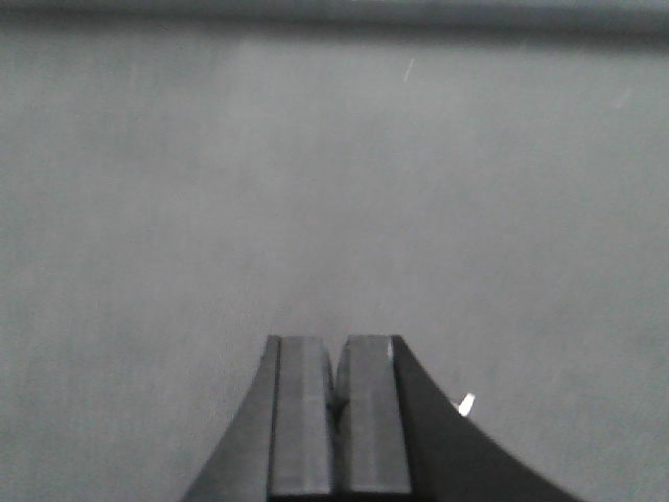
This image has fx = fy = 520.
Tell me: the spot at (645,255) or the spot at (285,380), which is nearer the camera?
the spot at (285,380)
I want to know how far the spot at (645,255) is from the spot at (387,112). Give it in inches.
14.0 inches
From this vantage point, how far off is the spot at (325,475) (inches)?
3.1 inches
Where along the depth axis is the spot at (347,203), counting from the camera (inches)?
22.6 inches
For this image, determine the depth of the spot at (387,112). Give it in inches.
27.8 inches
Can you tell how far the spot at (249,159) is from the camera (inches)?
25.0 inches
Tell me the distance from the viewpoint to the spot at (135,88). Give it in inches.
30.1 inches
